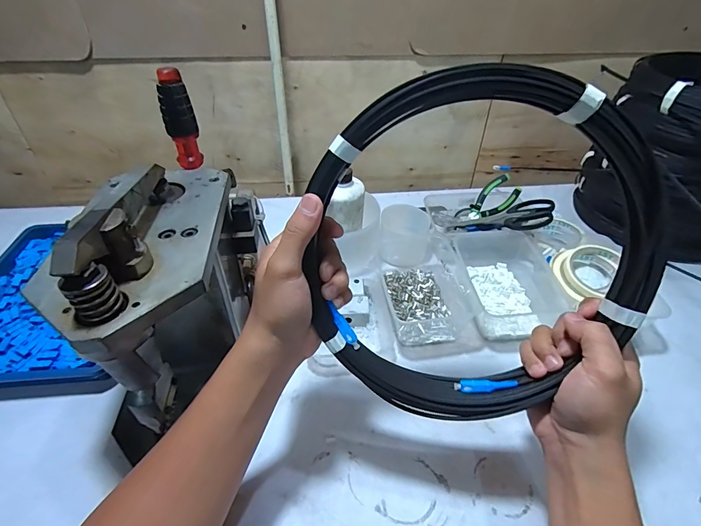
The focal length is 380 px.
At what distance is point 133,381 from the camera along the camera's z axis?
31.4 cm

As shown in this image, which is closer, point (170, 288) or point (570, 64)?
point (170, 288)

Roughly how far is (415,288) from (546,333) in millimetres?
262

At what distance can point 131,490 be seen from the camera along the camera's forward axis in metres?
0.27

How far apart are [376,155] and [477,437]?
648 mm

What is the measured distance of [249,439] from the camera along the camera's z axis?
30.1 cm

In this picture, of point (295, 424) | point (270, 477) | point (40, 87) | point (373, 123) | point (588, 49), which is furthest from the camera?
point (588, 49)

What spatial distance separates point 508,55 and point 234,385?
0.81m

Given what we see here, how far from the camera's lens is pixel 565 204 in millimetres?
793

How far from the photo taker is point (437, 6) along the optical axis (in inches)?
27.33

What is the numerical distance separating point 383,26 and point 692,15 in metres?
0.62

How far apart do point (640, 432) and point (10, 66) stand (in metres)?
1.11

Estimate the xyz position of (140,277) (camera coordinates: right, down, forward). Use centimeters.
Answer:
(-16.7, 1.1, 30.1)

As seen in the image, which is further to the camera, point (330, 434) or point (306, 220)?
point (330, 434)

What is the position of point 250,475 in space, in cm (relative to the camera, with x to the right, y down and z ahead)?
(-10.4, 22.0, 39.1)

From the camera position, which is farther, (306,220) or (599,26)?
(599,26)

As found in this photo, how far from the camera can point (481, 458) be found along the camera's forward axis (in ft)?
1.35

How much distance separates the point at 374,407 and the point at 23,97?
848mm

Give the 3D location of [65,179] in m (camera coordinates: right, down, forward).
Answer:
(-0.646, -0.189, 0.854)

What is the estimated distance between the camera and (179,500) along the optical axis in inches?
10.63

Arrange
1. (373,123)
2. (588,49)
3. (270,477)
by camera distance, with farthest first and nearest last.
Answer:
(588,49) → (270,477) → (373,123)

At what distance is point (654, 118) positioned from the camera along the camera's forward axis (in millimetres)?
567

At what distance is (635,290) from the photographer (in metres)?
0.28
